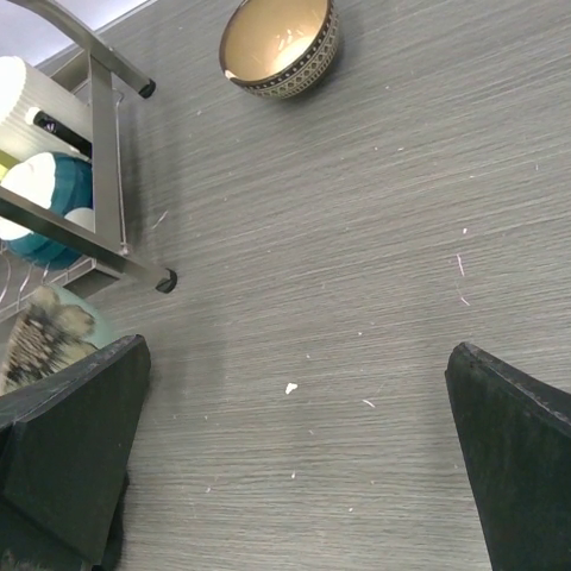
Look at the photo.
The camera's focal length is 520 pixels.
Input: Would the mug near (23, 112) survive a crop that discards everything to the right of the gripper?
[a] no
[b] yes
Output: [b]
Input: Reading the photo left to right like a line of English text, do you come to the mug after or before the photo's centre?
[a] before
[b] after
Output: [a]
